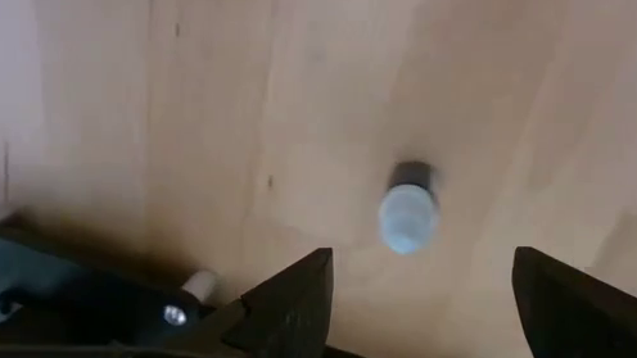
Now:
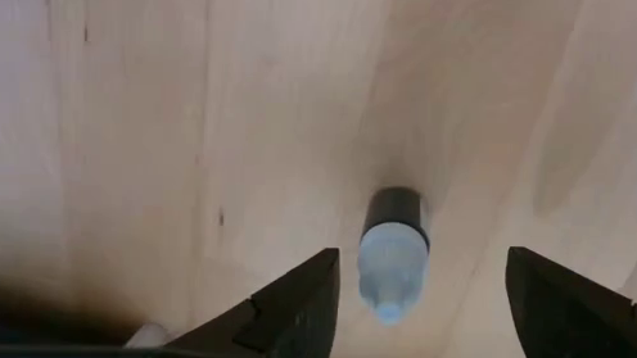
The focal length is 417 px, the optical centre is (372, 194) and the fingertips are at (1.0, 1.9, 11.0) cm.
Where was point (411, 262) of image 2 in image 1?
[422, 214]
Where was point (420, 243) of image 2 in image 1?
[429, 202]
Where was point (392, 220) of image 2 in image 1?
[409, 182]
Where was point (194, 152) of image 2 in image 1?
[253, 127]
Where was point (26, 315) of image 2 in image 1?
[105, 256]
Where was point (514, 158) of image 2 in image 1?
[509, 142]
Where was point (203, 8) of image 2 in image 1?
[270, 9]
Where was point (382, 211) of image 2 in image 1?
[400, 176]
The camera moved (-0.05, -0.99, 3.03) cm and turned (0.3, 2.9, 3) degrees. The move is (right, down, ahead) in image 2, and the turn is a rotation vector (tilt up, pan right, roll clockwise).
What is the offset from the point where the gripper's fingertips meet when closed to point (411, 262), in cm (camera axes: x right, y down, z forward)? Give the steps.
Same point in image 1: (422, 214)
Lens distortion: small
Corrected for the turn = (422, 214) rotated by (-0.3, -2.9, -3) degrees = (402, 214)
Parallax in y = 214 − 262 = -48 px
Pixels from centre = 214 − 194 = 20 px
Depth = (focal length × move down − pixels from centre × move ahead) ÷ parallax = (417 × (-0.99) − 20 × 3.03) ÷ (-48) = (-412.83 − 60.6) ÷ (-48) = -473.43 ÷ (-48) = 9.9 cm
Right of the camera = (x − centre x) × depth ÷ focal length = (411 − 372) × 9.9 ÷ 417 = 0.9 cm
Down from the camera = (y − centre y) × depth ÷ focal length = (262 − 194) × 9.9 ÷ 417 = 1.6 cm
From the fingertips = (right, down, depth) − fingertips = (0.9, 1.6, 9.9) − (1.0, 1.9, 11.0) = (-0.1, -0.3, -1.1) cm
Between the fingers? yes
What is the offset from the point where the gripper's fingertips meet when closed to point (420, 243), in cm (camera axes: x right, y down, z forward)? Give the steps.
Same point in image 1: (429, 202)
Lens distortion: small
Corrected for the turn = (429, 202) rotated by (-0.3, -2.9, -3) degrees = (408, 202)
Parallax in y = 202 − 243 = -41 px
Pixels from centre = 202 − 194 = 8 px
Depth = (focal length × move down − pixels from centre × move ahead) ÷ parallax = (417 × (-0.99) − 8 × 3.03) ÷ (-41) = (-412.83 − 24.24) ÷ (-41) = -437.07 ÷ (-41) = 10.7 cm
Right of the camera = (x − centre x) × depth ÷ focal length = (420 − 372) × 10.7 ÷ 417 = 1.2 cm
Down from the camera = (y − centre y) × depth ÷ focal length = (243 − 194) × 10.7 ÷ 417 = 1.3 cm
From the fingertips = (right, down, depth) − fingertips = (1.2, 1.3, 10.7) − (1.0, 1.9, 11.0) = (0.2, -0.6, -0.3) cm
Between the fingers? yes
